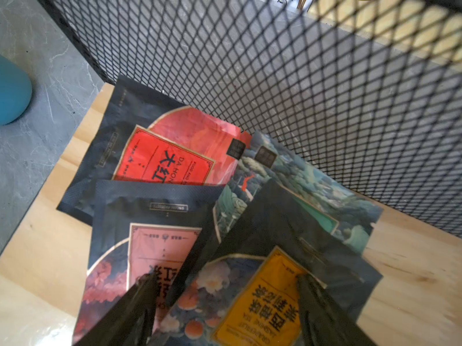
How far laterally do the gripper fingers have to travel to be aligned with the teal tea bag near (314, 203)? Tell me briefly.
Maybe 4.4 centimeters to the right.
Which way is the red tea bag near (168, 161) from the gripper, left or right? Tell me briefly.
Left.
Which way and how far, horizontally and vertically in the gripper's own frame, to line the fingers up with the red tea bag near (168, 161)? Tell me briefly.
Go 3.1 centimeters to the left and 4.6 centimeters up.
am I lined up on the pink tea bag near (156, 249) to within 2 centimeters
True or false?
false
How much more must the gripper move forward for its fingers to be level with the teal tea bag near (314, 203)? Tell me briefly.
Around 1.8 centimeters forward.
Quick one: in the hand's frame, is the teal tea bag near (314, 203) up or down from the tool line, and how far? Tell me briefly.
You need 3.3 centimeters up.
